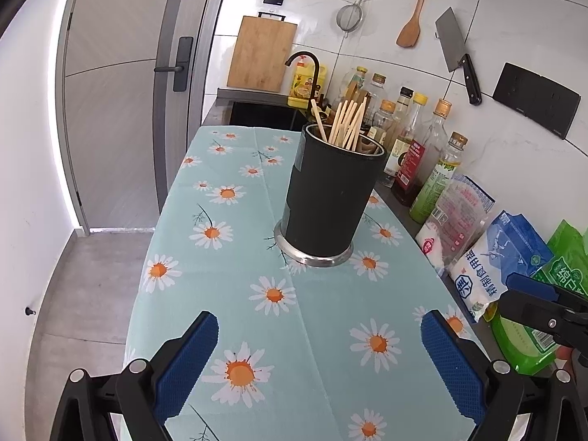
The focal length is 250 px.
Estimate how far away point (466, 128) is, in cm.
42.7
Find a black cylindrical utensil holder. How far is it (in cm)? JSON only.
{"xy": [332, 182], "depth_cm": 27.1}
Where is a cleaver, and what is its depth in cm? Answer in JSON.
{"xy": [449, 44], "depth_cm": 40.4}
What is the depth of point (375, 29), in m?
0.685
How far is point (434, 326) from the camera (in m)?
0.098
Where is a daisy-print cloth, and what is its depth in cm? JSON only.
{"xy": [319, 395], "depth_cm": 21.1}
